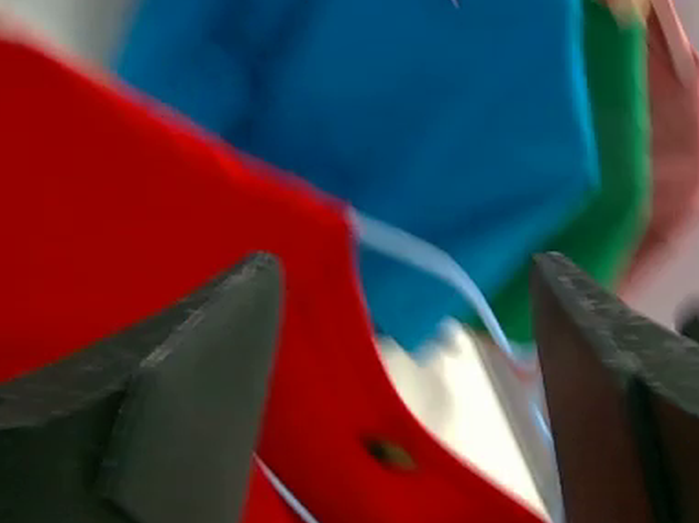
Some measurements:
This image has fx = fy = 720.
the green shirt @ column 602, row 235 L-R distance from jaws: right 14.1 cm
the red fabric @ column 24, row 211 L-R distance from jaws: left 12.2 cm
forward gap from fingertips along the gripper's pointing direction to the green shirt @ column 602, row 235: 24.2 cm
